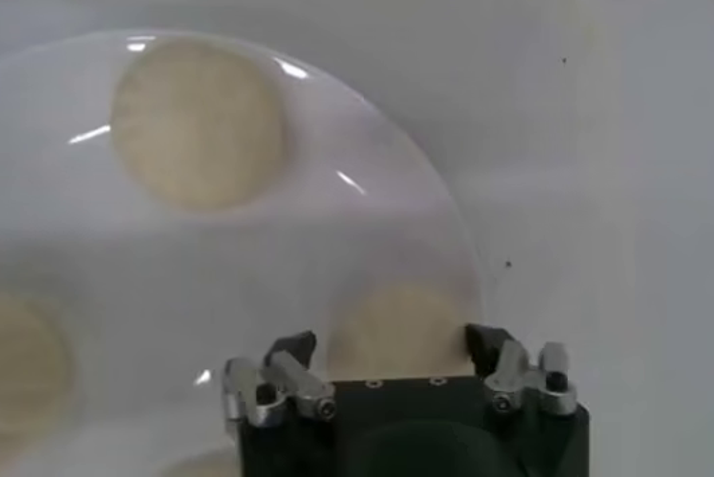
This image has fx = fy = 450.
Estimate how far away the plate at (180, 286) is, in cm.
23.0
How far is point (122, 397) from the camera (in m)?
0.220
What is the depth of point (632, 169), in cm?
30.4
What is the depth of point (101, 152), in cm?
22.3
